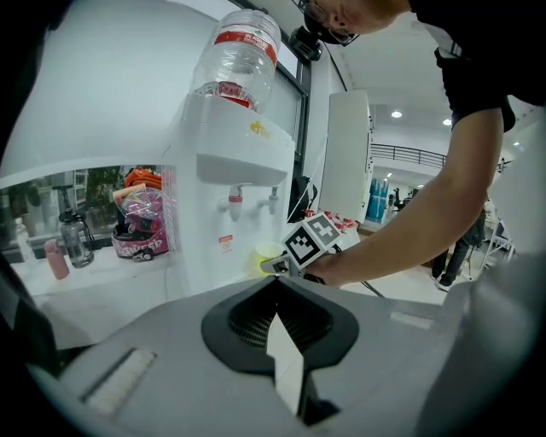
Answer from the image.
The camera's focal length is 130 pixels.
(1) Say the depth of the spot at 239,128. Use cm.
Solution: 19.1 centimeters
(2) Say the depth of the spot at 217,172. Use cm.
Solution: 20.2 centimeters
(3) Say the depth of the spot at 242,144. Use cm.
Solution: 20.7 centimeters
(4) Say the depth of the spot at 264,237. Use cm.
Solution: 35.8 centimeters
